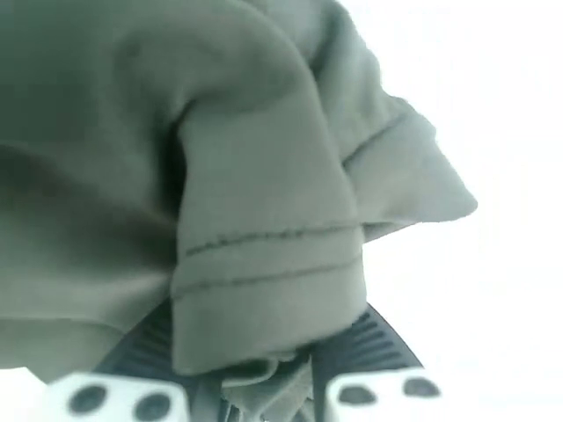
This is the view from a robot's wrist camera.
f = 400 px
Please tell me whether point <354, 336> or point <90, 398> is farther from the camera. Point <354, 336> lies farther out.
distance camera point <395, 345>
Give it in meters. 0.089 m.
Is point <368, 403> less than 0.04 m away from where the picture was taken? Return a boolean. False
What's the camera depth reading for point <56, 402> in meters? Point <56, 402> sits about 0.069 m away.
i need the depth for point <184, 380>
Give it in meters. Its depth is about 0.080 m.
